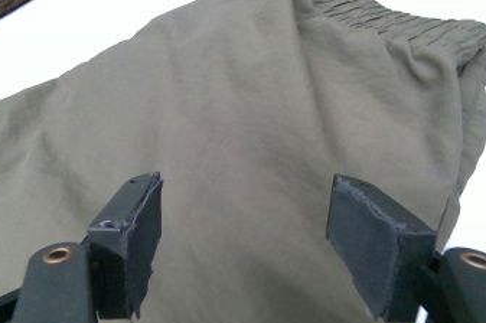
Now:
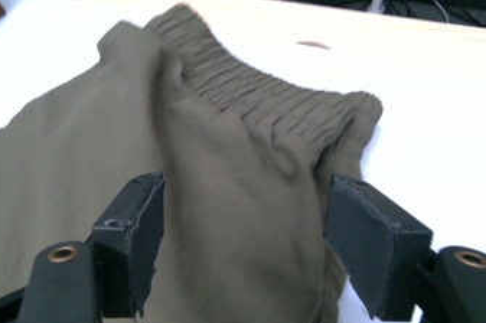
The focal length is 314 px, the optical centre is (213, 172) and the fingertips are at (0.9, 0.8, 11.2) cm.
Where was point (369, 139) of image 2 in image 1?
out of view
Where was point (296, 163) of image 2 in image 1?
[439, 68]
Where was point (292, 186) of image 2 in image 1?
[429, 91]
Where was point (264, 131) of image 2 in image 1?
[403, 43]
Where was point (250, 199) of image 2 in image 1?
[382, 103]
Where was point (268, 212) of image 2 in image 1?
[402, 114]
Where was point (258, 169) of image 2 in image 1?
[393, 76]
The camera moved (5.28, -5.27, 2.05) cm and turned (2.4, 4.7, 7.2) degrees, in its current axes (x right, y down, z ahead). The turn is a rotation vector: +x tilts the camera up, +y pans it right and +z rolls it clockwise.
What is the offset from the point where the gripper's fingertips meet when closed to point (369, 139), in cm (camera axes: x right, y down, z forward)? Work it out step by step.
In image 1: out of view, so can't triangulate
Depth by eye ≈ 17.7 cm
Right of the camera = (x − centre x) × depth ÷ focal length = (369 − 213) × 17.7 ÷ 314 = 8.8 cm
Down from the camera = (y − centre y) × depth ÷ focal length = (139 − 172) × 17.7 ÷ 314 = -1.9 cm
Offset = (right, down, depth) − fingertips = (8.8, -1.9, 17.7) − (0.9, 0.8, 11.2) = (7.9, -2.7, 6.5) cm
Would closing now pinch that exact spot? no
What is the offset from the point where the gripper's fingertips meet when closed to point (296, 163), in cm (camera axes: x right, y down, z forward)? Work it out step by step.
In image 1: (439, 68)
Lens distortion: small
Without the rotation = (439, 68) rotated by (-2.4, -4.7, -7.2) degrees = (387, 63)
Shift in y = 63 − 163 = -100 px
Pixels from centre = 63 − 172 = -109 px
Depth = (focal length × move down − pixels from centre × move ahead) ÷ shift = (314 × (-5.27) − (-109) × 2.05) ÷ (-100) = (-1654.78 − (-223.45)) ÷ (-100) = -1431.33 ÷ (-100) = 14.3 cm
Right of the camera = (x − centre x) × depth ÷ focal length = (296 − 213) × 14.3 ÷ 314 = 3.8 cm
Down from the camera = (y − centre y) × depth ÷ focal length = (163 − 172) × 14.3 ÷ 314 = -0.4 cm
Offset = (right, down, depth) − fingertips = (3.8, -0.4, 14.3) − (0.9, 0.8, 11.2) = (2.9, -1.2, 3.1) cm
Would closing now pinch that exact spot? no
